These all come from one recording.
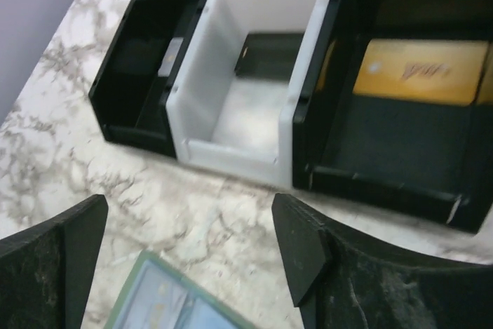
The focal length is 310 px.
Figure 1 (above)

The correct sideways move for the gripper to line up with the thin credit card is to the right.
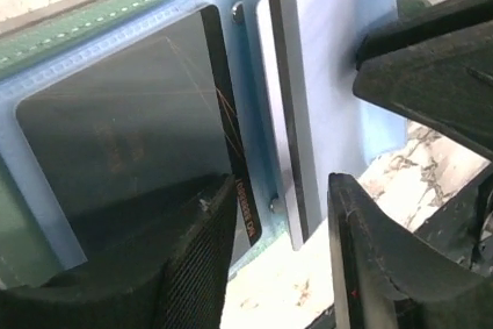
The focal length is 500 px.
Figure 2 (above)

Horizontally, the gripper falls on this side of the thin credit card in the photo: right
